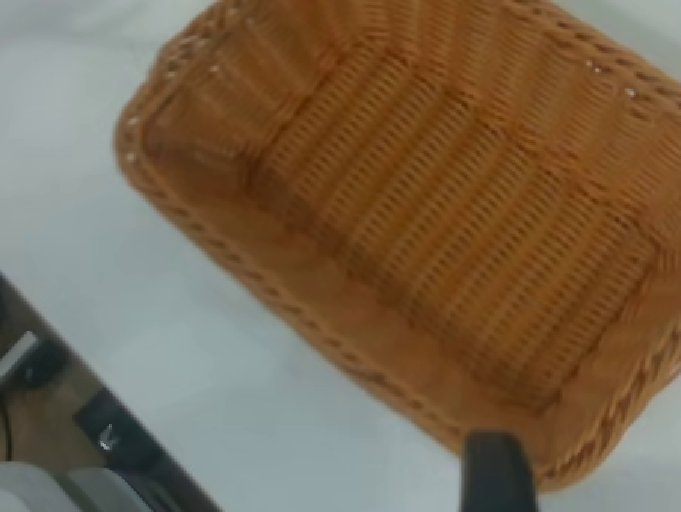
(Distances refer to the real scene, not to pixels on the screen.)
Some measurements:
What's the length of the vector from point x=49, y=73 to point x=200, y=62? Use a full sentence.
Point x=200, y=62 lies at a distance from point x=49, y=73 of about 15.7 centimeters.
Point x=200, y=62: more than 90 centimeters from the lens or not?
No
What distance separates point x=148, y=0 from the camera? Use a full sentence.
Point x=148, y=0 is at a depth of 60.2 centimeters.
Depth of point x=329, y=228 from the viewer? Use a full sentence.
The camera is separated from point x=329, y=228 by 53.9 centimeters.
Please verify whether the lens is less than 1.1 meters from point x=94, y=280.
Yes
